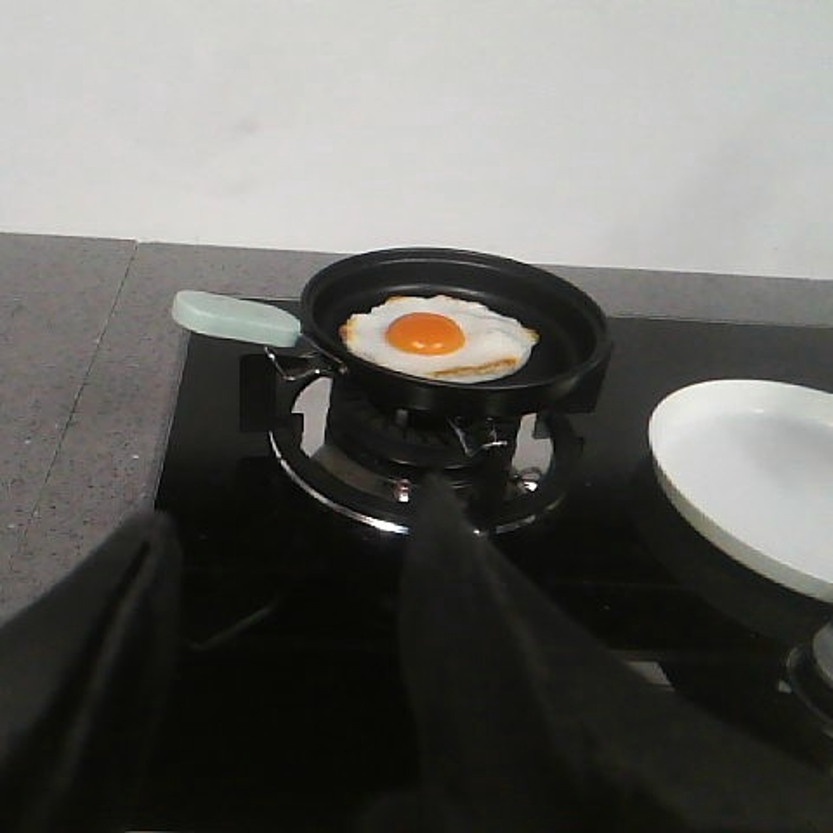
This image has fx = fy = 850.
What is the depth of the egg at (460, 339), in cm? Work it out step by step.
Physical span ≈ 10.3 cm
Edges: (342, 327), (532, 347)
Apparent span = √((532 - 342)² + (347 - 327)²) = 191 px
Distance from the camera = focal length × physical span / apparent span = 850 × 10.3 / 191 = 45.8 cm
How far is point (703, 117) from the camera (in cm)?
67.5
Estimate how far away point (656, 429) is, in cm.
49.1
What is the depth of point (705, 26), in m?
0.636
